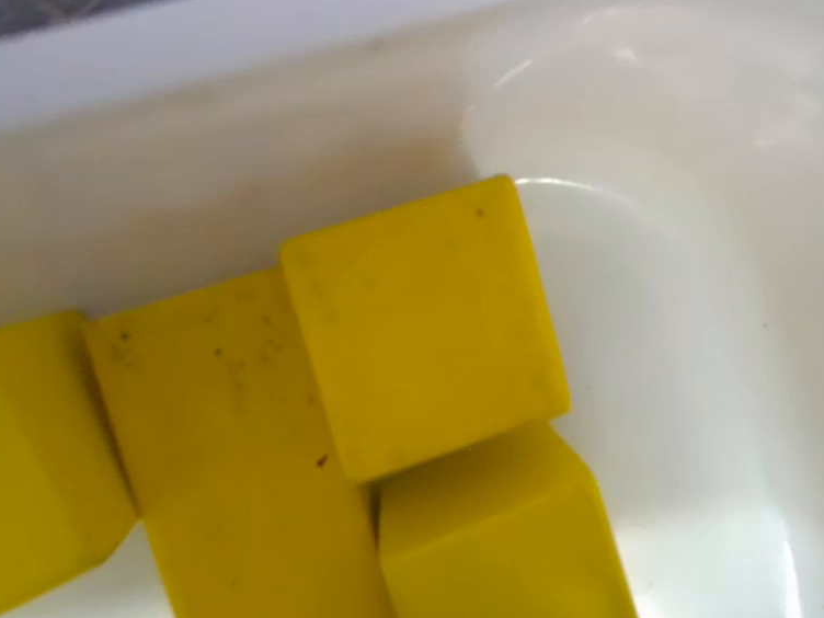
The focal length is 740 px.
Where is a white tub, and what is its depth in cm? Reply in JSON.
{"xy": [776, 389], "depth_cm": 13.3}
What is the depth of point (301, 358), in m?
0.103
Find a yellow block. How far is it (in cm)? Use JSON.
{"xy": [418, 288], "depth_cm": 9.5}
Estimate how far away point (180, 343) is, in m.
0.101
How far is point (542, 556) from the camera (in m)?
0.094
